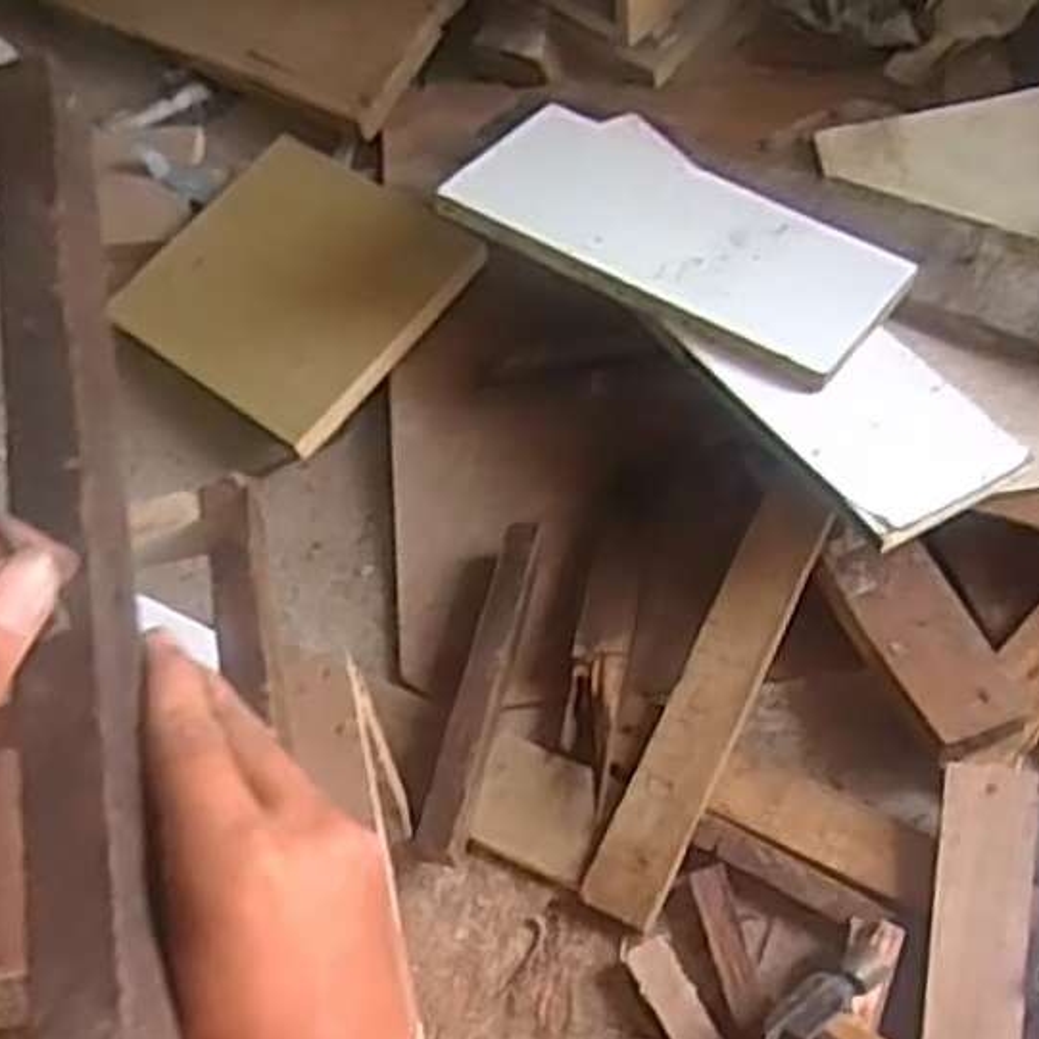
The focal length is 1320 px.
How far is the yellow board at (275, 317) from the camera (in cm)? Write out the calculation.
Endpoints: (403, 191), (220, 401)
Physical size ≈ 20.2 cm
Size in the image = √((403 - 220)² + (401 - 191)²) = 279 px
Depth = focal length · physical size / size in the image = 1320 · 20.2 / 279 = 95.6 cm
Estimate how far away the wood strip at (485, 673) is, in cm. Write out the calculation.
Endpoints: (527, 523), (434, 861)
Physical size ≈ 21.6 cm
Size in the image = √((527 - 434)² + (861 - 523)²) = 351 px
Depth = focal length · physical size / size in the image = 1320 · 21.6 / 351 = 81.2 cm
